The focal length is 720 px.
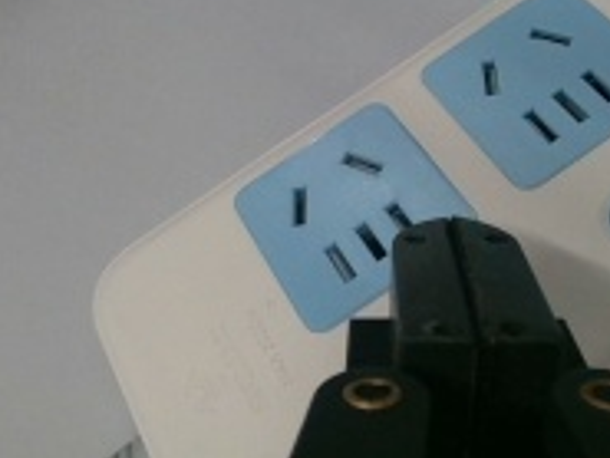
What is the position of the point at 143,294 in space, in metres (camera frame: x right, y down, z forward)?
(-0.029, 0.012, 0.133)

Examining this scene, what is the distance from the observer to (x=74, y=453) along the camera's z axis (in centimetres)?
15.5

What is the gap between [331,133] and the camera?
134mm

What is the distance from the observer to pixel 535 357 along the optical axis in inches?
2.79

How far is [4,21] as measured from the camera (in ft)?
0.751

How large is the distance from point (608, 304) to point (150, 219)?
10.9cm

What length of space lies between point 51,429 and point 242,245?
0.215 ft

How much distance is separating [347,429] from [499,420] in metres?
0.018

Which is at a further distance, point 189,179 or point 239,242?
point 189,179

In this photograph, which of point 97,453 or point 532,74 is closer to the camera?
point 532,74

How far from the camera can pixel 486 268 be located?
8.4cm

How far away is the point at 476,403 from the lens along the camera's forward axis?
73 mm

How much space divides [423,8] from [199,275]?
0.302ft

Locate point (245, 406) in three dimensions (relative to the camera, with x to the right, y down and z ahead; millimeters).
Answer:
(-9, 28, 116)

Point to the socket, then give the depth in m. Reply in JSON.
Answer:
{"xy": [344, 212], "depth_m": 0.126}

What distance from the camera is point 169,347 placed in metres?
0.126

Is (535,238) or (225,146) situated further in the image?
(225,146)

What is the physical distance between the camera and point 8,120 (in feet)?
0.682
